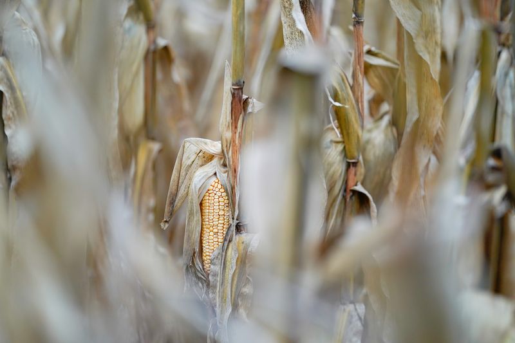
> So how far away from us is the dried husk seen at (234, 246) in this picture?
1.41m
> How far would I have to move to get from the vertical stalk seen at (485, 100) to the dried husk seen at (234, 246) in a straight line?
0.59m
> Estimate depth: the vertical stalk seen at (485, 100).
1.65m
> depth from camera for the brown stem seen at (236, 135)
1.37m
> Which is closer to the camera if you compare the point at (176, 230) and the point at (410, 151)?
the point at (410, 151)
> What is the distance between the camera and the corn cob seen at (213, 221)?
1.46m
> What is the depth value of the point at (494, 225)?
1.67m
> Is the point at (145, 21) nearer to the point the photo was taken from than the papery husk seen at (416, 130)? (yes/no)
no
